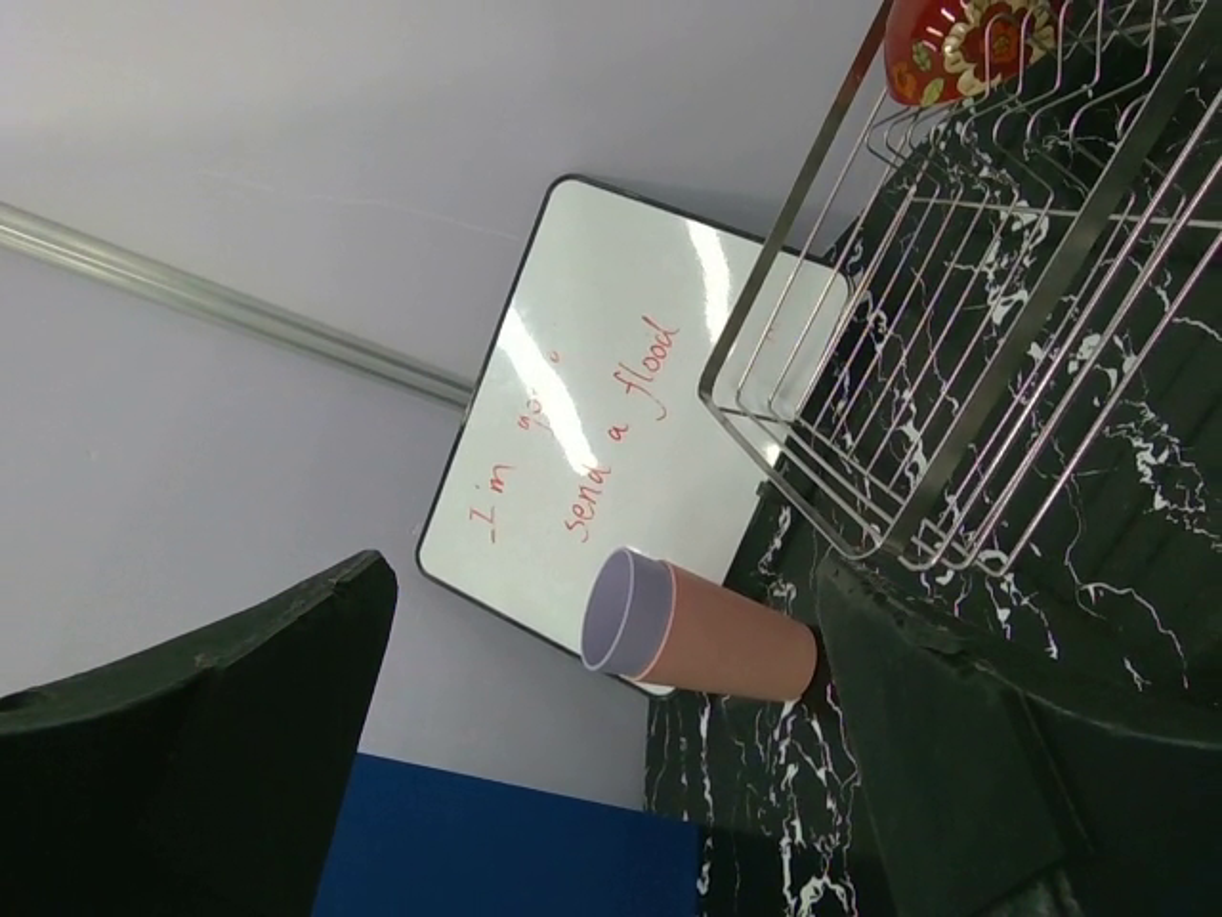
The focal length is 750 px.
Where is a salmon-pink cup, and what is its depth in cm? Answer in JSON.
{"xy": [659, 625], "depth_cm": 48.9}
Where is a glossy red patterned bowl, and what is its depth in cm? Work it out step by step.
Pixel: (948, 48)
Endpoints: (884, 53), (1045, 53)
Size in pixels = 1045 - 884 = 161 px
Actual size ≈ 9.7 cm
Depth = focal length · actual size / size in pixels = 750 · 9.7 / 161 = 45.2 cm
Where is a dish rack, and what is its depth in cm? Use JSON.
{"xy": [1024, 220], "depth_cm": 49.4}
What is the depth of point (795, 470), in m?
0.652
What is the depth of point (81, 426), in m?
0.699
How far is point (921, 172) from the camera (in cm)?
61.8
